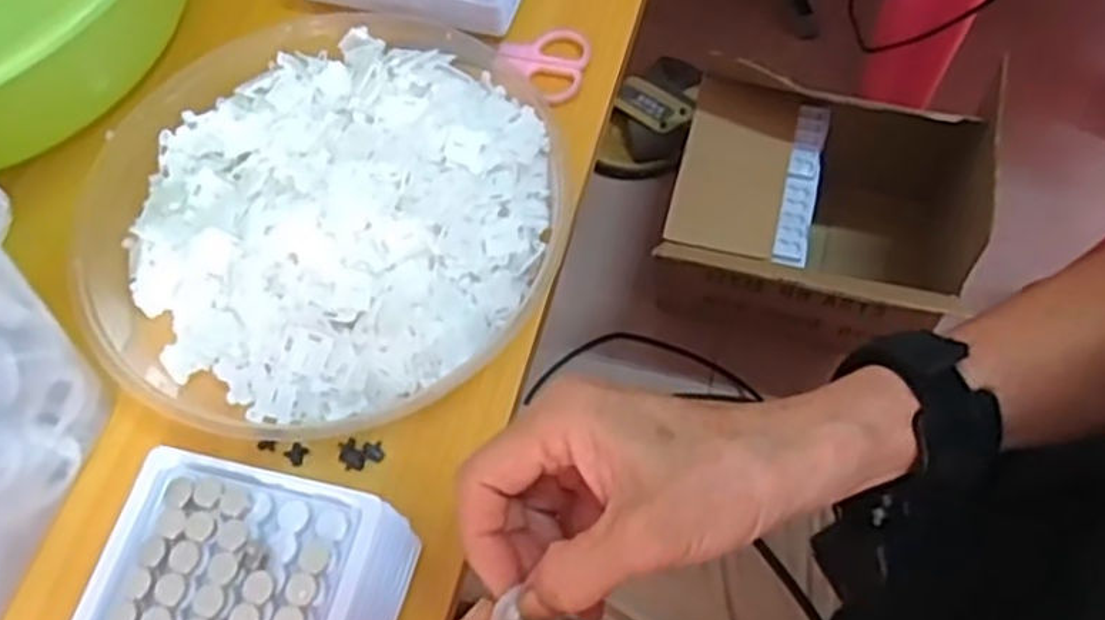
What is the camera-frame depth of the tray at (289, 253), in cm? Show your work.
Opposite edges: (73, 227), (561, 224)
Real size across the view: about 24.5 cm
Size in the image = sqrt((561 - 73)^2 + (227 - 224)^2) = 488 px
Focal length: about 920 px
Distance = focal length * real size / size in the image = 920 * 24.5 / 488 = 46.2 cm
